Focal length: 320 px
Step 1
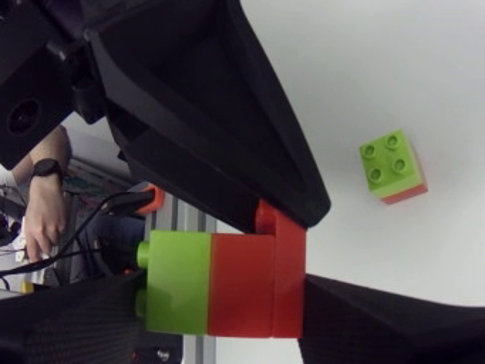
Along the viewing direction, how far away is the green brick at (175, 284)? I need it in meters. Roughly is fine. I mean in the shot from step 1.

0.11 metres.

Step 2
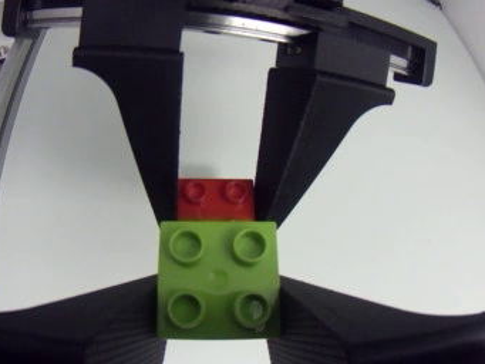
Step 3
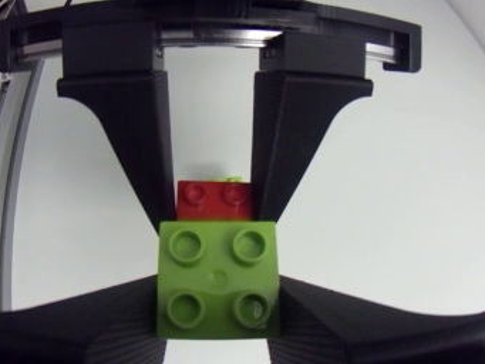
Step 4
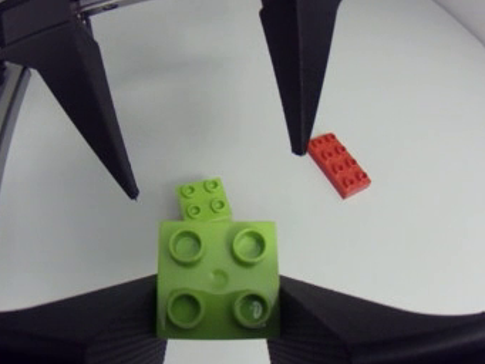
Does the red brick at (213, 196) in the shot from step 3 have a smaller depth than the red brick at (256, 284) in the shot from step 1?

No.

